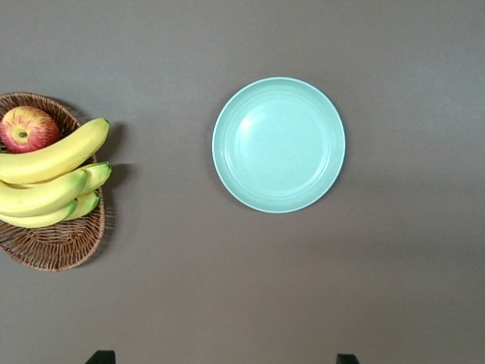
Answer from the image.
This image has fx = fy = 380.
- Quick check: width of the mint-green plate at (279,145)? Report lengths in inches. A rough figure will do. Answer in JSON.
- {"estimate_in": 8}
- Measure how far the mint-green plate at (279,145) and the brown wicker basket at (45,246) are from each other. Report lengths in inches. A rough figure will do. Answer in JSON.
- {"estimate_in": 17}
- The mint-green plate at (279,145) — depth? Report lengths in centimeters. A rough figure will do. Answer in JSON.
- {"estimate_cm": 58}
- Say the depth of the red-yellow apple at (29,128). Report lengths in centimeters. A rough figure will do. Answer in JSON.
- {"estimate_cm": 52}
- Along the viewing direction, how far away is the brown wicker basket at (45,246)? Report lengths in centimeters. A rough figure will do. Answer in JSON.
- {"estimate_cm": 63}
